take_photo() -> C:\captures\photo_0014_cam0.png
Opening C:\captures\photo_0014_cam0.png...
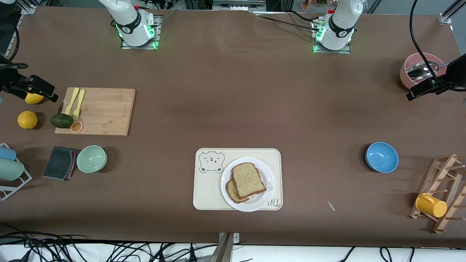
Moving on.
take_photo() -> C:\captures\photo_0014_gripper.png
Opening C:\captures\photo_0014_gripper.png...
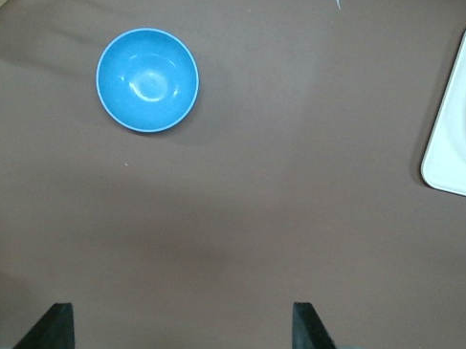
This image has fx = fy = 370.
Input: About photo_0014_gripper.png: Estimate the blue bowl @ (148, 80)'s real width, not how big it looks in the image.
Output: ~5.4 inches.
